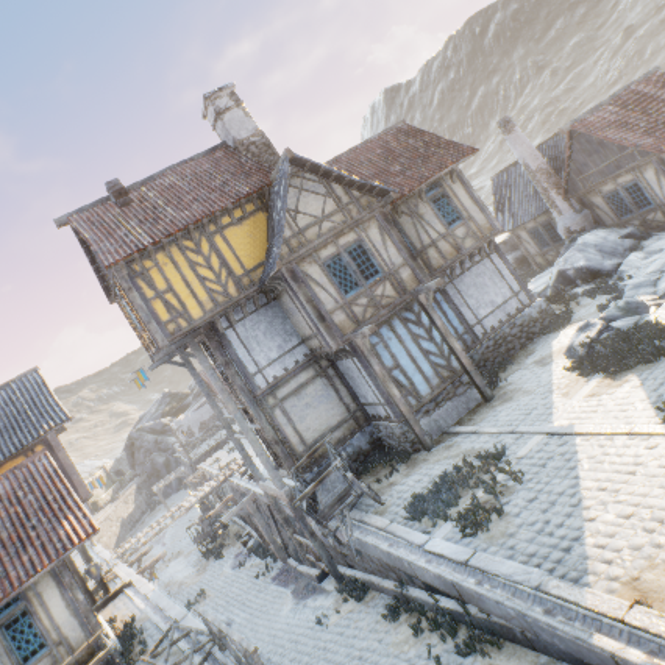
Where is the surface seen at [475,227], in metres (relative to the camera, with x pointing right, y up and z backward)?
(5.20, 4.06, -19.26)

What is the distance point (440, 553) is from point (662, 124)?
2136 cm

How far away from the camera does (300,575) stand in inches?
818

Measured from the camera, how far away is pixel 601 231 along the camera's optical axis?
77.2ft

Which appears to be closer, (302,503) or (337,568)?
(302,503)

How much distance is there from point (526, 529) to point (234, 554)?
20928mm

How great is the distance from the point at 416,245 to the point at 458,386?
5.11 m

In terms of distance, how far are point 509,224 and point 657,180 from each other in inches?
314

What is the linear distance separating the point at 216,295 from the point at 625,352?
451 inches

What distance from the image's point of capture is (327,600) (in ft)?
54.3

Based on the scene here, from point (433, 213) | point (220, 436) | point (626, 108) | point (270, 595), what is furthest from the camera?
point (220, 436)

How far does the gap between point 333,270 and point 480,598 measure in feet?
31.3

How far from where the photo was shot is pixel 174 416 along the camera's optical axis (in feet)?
209

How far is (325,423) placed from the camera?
1746cm

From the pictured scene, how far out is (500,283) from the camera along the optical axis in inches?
786

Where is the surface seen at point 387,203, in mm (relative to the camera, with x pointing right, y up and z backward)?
(1749, 4362, -16634)

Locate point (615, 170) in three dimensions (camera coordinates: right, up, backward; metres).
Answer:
(12.11, 7.20, -23.00)

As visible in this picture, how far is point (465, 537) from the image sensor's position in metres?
10.8

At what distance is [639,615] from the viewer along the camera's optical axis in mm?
7062

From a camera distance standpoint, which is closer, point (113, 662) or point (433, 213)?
point (113, 662)

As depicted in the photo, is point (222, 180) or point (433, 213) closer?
point (222, 180)

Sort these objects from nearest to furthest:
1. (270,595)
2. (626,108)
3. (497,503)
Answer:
(497,503), (270,595), (626,108)

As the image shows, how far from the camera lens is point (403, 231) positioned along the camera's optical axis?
716 inches
